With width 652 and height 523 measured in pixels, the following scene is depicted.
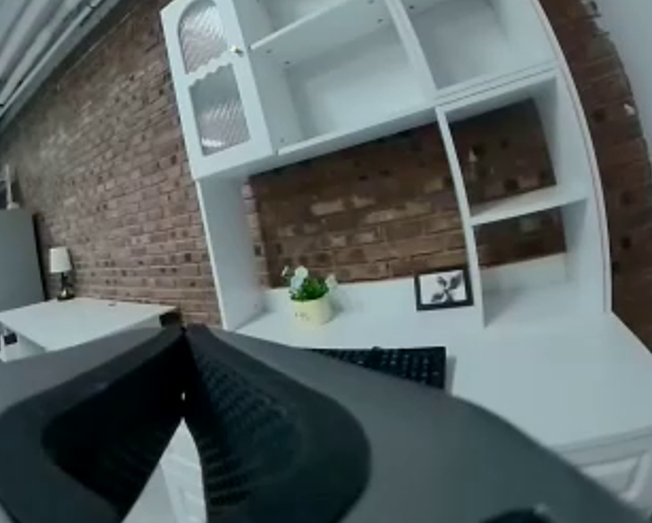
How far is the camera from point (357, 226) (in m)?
1.124

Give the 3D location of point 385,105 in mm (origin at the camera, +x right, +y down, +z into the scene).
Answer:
(200, -445, 925)

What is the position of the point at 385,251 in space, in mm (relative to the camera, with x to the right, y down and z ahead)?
(192, -28, 1117)

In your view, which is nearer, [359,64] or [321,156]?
[359,64]

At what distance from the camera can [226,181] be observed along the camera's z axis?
1.057 meters

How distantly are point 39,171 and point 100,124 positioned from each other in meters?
1.047

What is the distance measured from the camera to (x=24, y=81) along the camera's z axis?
140.1 centimetres

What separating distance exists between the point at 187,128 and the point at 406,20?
691 mm

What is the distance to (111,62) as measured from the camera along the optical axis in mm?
1300

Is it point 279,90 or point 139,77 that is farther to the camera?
point 139,77

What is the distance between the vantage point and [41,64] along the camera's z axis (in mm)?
1315

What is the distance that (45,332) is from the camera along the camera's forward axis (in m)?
1.103

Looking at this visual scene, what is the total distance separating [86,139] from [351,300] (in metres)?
1.799

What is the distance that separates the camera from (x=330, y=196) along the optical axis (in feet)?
3.698

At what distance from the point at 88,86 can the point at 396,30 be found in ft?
5.980

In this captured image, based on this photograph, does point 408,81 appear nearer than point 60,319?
Yes

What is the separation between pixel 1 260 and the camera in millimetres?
1632

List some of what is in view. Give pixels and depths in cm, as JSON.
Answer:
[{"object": "keyboard", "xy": [391, 364], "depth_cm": 66.5}]
